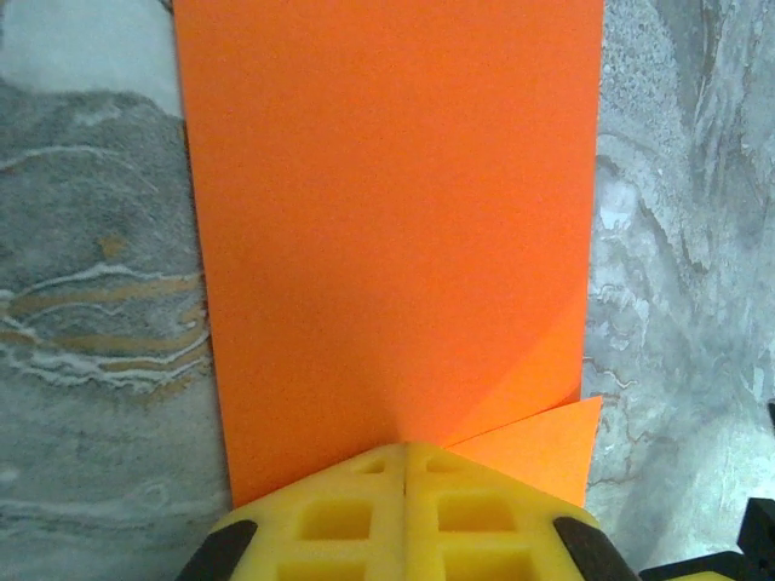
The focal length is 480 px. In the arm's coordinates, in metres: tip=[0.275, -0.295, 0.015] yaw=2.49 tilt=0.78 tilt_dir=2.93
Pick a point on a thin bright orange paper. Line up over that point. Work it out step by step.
Thin bright orange paper: at (394, 151)
Spot straight below the gripper: (396, 467)
Offset right in the image: about -0.003 m
Offset up in the image: about 0.060 m
Image right, in the arm's axes = (cos(yaw), sin(yaw)) = (cos(2.49), sin(2.49)) = (-0.795, 0.606)
Image up, in the arm's axes = (-sin(yaw), cos(yaw)) = (-0.606, -0.795)
Move = offset right * image right + offset up * image up = -0.003 * (-0.795, 0.606) + 0.060 * (-0.606, -0.795) = (-0.034, -0.050) m
Target = tip + move = (0.275, -0.295) + (-0.034, -0.050) = (0.241, -0.345) m
Distance to move = sqrt((-0.034)^2 + (-0.050)^2) = 0.060 m
Lined up already (within 0.02 m)? 0.060 >= 0.02, so no
